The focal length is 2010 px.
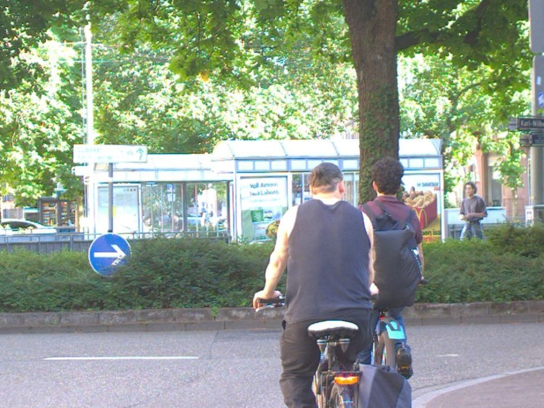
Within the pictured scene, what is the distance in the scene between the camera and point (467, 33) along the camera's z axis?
29887 mm

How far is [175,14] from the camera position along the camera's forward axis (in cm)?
3310

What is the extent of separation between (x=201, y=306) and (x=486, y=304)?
3.74m

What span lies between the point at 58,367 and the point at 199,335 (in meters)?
5.07

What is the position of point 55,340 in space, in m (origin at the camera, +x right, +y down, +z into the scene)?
(-2.45, 1.54, 22.65)

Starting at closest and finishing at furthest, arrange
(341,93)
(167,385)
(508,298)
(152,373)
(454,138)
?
(167,385), (152,373), (508,298), (454,138), (341,93)

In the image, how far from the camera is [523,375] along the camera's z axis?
58.5ft

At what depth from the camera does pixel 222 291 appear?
26.6 metres

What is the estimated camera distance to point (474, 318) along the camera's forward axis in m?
26.0

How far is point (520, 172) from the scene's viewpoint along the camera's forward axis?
258 feet

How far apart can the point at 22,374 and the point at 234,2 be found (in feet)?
43.0

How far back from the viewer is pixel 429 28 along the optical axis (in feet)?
109

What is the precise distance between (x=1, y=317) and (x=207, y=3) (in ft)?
21.8

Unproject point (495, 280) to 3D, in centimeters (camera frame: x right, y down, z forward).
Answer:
(297, 101, 2687)

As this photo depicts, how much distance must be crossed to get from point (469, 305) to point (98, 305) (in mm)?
4928

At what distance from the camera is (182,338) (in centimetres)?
2312

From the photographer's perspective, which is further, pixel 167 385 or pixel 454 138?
pixel 454 138

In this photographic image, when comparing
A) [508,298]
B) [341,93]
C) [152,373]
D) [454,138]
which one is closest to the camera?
[152,373]

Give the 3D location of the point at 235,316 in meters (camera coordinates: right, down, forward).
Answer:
(-0.48, 1.46, 26.14)

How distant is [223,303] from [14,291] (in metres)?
2.82

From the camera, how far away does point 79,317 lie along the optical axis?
86.5 ft

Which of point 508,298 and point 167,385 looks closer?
point 167,385

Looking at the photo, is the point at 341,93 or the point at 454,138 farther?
the point at 341,93
